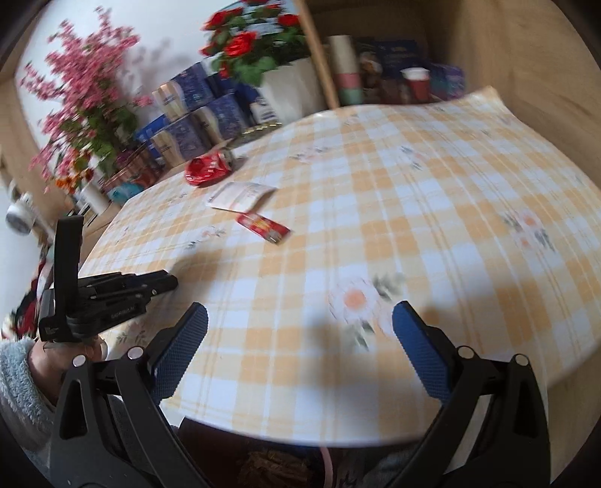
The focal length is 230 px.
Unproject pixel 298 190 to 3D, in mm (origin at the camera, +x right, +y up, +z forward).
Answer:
(-3, 69, 312)

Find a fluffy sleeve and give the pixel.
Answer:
(19, 383)

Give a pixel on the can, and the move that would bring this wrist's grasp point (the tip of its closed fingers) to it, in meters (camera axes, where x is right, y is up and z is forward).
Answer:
[207, 171], offset (-0.188, 0.175, 0.291)

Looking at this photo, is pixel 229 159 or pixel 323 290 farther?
pixel 229 159

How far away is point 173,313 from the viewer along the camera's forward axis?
22.3cm

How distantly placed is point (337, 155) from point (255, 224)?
18.2 cm

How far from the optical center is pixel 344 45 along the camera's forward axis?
398 mm

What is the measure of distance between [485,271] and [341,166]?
0.790 ft

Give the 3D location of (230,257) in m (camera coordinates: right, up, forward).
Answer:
(-0.082, -0.019, 0.258)

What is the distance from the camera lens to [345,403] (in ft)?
0.40

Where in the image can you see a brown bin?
(278, 466)

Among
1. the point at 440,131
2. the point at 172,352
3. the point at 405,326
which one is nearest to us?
the point at 172,352

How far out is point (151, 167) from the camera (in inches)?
30.67

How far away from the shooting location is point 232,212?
0.33 meters

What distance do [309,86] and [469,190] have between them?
46.1 cm

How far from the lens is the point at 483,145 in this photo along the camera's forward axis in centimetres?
26.5

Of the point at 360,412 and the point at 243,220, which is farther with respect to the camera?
the point at 243,220

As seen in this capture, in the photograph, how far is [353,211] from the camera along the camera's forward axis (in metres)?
0.25

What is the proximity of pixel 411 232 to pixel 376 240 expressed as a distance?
0.116 ft

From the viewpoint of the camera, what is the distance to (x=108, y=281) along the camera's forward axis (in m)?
0.20
